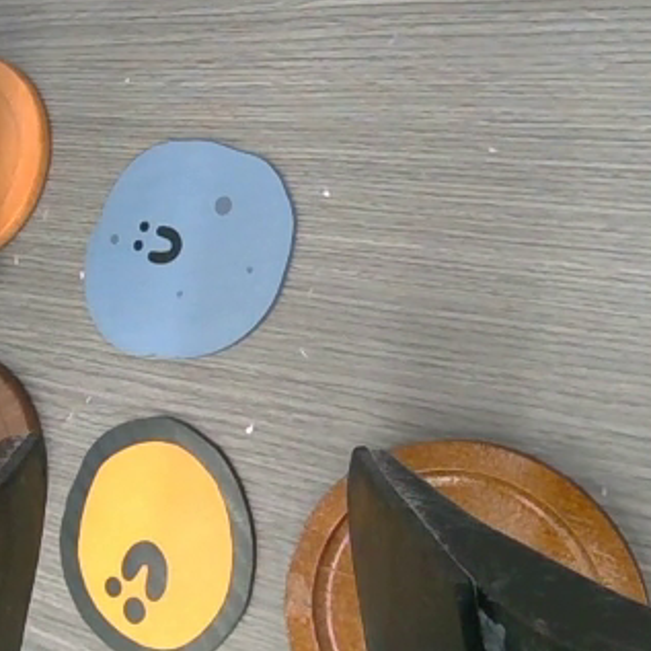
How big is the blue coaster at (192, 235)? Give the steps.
Real size ≈ 8.1 cm
Edges: (158, 355), (221, 145)
Size in pixels = √((221 - 158)² + (355 - 145)²) = 219 px
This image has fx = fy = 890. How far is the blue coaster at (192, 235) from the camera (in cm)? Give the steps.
Distance from the camera = focal length · real size / size in pixels = 890 · 8.1 / 219 = 32.9 cm
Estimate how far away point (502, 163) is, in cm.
28.1
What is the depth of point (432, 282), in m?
0.289
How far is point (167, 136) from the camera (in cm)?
34.0
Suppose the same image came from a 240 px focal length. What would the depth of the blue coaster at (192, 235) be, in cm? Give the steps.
Distance from the camera = focal length · real size / size in pixels = 240 · 8.1 / 219 = 8.9 cm
